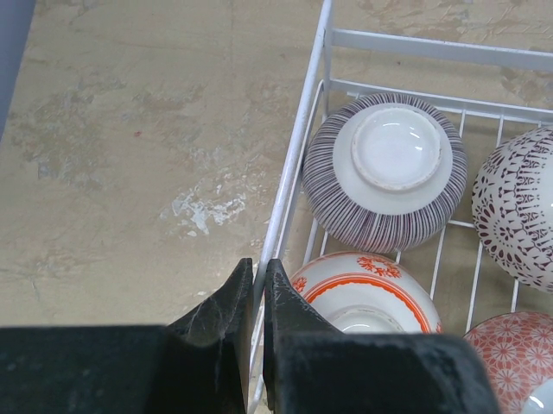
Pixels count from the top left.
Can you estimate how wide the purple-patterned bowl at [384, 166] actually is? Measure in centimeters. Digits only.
9.9

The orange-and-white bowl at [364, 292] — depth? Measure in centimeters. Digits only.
19.4

